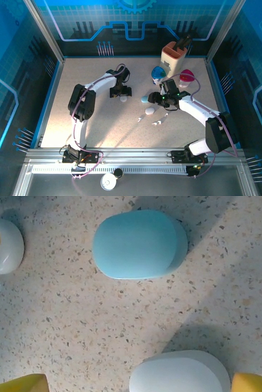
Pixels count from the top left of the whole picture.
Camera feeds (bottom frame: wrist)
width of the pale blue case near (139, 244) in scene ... 4.0 centimeters
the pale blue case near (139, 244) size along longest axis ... 5.9 centimeters
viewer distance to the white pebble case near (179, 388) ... 15.5 centimeters
